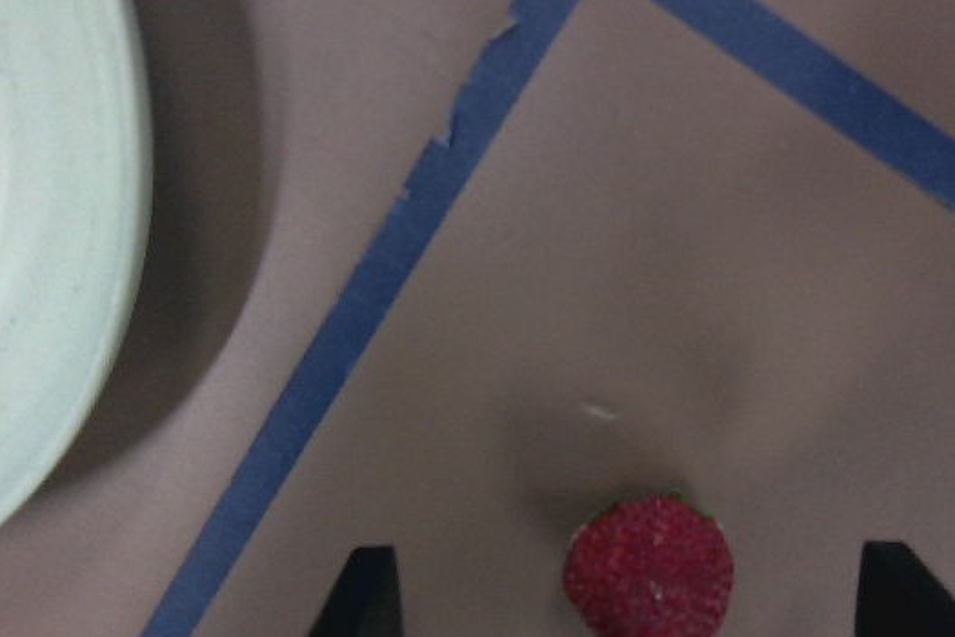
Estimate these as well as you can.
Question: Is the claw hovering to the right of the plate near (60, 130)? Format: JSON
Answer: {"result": true}

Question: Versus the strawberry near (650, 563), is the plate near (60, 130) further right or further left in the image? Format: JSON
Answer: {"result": "left"}

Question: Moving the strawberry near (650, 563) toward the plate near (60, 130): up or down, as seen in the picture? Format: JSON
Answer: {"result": "up"}

